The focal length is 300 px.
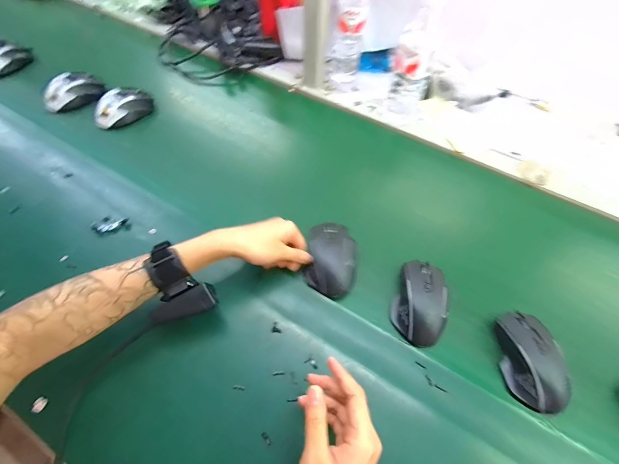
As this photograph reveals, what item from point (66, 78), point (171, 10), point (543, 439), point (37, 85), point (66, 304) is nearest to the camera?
point (66, 304)

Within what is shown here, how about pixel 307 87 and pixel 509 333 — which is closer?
pixel 509 333

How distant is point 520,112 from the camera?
68.9cm

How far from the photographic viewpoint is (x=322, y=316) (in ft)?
1.293

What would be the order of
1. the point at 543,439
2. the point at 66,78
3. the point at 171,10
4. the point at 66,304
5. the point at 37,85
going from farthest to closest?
1. the point at 171,10
2. the point at 37,85
3. the point at 66,78
4. the point at 543,439
5. the point at 66,304

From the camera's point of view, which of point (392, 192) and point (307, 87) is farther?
point (392, 192)

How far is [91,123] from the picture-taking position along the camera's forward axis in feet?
1.954

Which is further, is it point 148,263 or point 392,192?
point 392,192

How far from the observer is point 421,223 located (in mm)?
887

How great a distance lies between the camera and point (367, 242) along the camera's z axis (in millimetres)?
940

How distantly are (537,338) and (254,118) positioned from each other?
616 millimetres

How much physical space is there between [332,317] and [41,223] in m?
0.470

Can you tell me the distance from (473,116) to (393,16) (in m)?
0.309

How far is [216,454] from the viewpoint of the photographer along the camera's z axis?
31.5 centimetres

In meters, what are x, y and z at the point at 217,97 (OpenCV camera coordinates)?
(-0.203, -0.298, 0.673)

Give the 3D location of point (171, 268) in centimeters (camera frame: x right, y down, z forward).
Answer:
(-15.3, 4.1, 33.5)

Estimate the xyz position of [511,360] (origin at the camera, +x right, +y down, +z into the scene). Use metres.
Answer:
(0.258, 0.165, 0.375)

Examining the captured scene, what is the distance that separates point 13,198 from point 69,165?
0.306 feet

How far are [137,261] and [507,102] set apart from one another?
82.5 cm

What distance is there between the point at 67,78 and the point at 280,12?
0.462 metres

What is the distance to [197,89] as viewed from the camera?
68.0 centimetres

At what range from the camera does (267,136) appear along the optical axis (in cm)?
61.8

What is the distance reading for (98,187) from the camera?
502 millimetres
